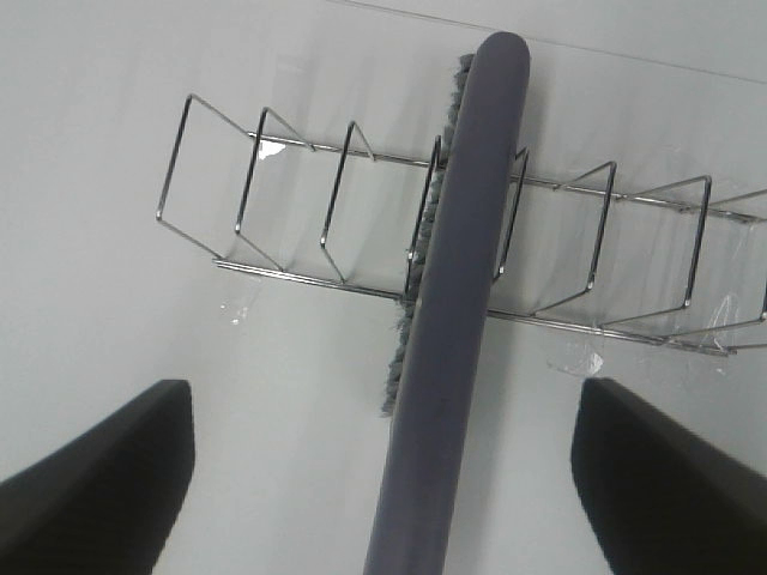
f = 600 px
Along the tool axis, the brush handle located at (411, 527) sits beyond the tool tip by 7.9 centimetres.
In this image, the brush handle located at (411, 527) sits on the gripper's right.
